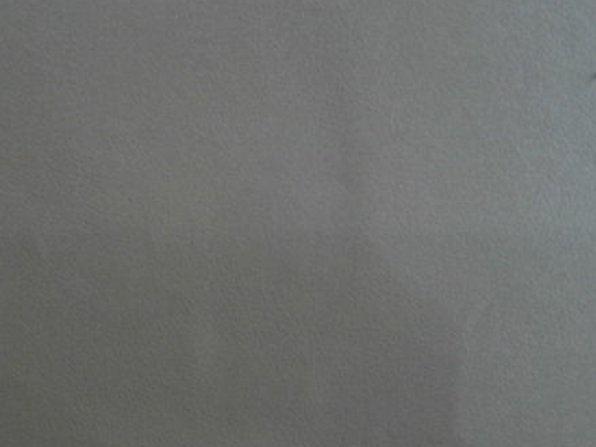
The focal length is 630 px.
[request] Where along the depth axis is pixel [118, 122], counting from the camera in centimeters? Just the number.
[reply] 14.9
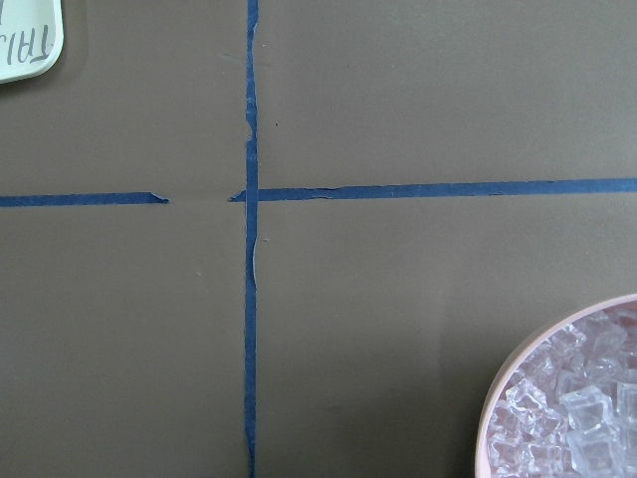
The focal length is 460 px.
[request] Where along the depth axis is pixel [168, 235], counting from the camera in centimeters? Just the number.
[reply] 39.4
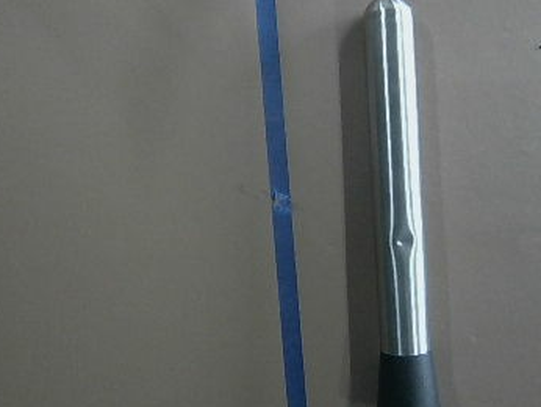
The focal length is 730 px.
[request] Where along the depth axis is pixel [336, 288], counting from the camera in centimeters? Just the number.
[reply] 37.0
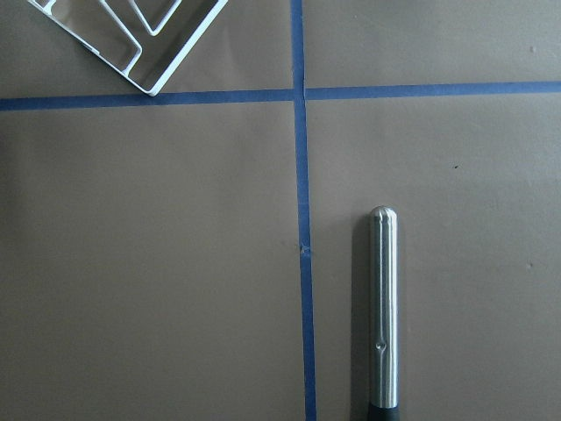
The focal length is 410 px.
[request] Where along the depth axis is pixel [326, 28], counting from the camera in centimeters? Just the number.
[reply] 34.3
